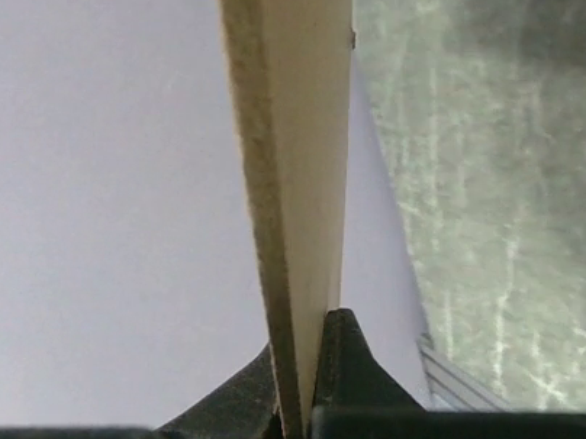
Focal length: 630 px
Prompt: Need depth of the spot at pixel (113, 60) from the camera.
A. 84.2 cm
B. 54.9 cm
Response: B

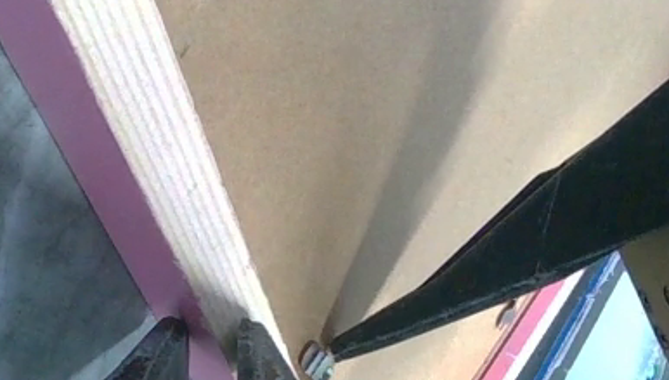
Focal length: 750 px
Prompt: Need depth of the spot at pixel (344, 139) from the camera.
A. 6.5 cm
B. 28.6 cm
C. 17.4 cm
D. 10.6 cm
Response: C

